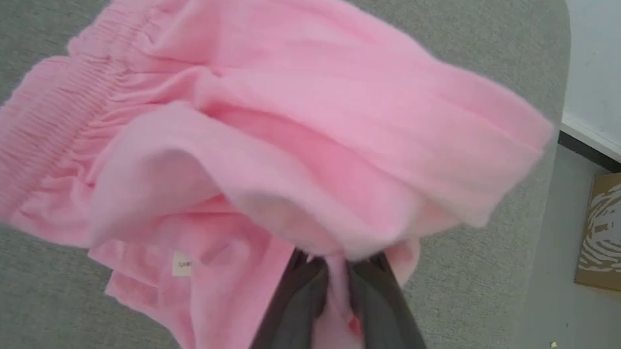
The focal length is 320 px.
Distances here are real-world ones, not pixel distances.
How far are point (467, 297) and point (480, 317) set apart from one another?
0.020 meters

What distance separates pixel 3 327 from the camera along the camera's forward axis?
171 millimetres

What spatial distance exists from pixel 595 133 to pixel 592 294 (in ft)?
1.144

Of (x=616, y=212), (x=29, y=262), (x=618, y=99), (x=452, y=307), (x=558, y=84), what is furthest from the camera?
(x=616, y=212)

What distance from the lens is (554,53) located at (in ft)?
0.888

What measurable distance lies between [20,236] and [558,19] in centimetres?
43.0

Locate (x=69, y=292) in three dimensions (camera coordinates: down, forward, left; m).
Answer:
(0.061, 0.174, 0.125)

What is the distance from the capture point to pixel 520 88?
251 mm

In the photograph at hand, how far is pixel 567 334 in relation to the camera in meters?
0.610

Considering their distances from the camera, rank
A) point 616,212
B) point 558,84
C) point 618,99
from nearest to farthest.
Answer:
point 558,84 < point 618,99 < point 616,212

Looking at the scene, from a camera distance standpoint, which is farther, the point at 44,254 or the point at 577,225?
the point at 577,225

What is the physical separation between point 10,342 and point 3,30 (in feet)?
0.539

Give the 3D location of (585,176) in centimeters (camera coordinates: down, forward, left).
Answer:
(0.4, 66.3, -61.5)

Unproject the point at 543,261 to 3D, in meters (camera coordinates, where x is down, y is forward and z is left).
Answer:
(0.180, 0.618, -0.478)

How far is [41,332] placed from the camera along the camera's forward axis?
6.82 inches

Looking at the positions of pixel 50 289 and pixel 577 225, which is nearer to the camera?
pixel 50 289

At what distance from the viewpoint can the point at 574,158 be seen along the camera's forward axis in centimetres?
66.4

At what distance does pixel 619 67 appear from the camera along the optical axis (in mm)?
438

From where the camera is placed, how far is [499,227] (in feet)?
0.760

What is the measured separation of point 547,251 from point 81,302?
0.765 meters

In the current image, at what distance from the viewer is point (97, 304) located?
0.176 m

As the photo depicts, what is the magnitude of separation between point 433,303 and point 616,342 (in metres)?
0.772

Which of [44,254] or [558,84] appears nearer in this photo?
[44,254]
